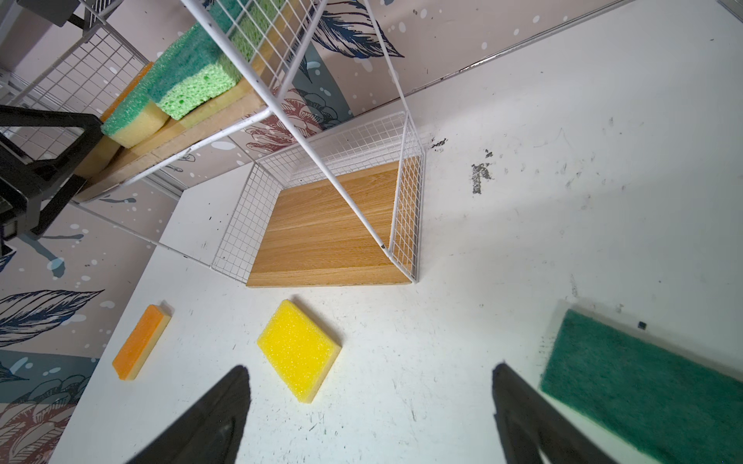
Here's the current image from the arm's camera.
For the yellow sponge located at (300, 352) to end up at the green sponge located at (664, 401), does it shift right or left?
right
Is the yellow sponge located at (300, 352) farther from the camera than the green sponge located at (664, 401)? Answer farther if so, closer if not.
farther
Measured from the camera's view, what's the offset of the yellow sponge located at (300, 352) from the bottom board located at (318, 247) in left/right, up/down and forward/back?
left 0.008 metres, then down 0.118 metres, then back 0.074 metres
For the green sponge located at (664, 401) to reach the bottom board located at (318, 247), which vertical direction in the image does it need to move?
up
